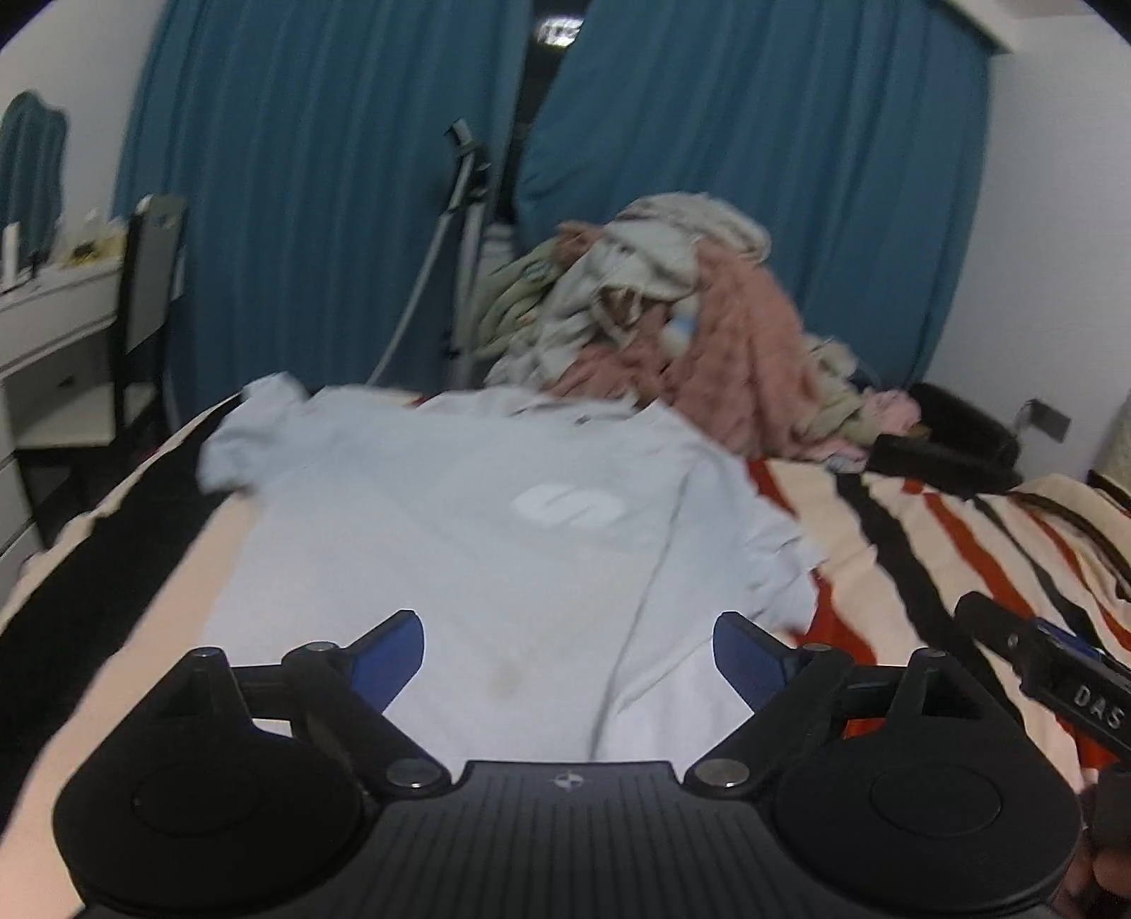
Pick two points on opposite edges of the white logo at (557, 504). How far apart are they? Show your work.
Real size ≈ 11.1 cm
Opposite edges: (512, 501), (624, 510)
Apparent size = √((624 - 512)² + (510 - 501)²) = 112 px
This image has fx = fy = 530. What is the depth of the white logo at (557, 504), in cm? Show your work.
Depth = focal length · real size / apparent size = 530 · 11.1 / 112 = 52.5 cm
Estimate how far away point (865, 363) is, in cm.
167.7
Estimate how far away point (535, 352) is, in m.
1.28
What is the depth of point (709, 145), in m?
1.39
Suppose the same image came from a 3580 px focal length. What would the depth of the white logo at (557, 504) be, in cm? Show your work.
Depth = focal length · real size / apparent size = 3580 · 11.1 / 112 = 354.8 cm
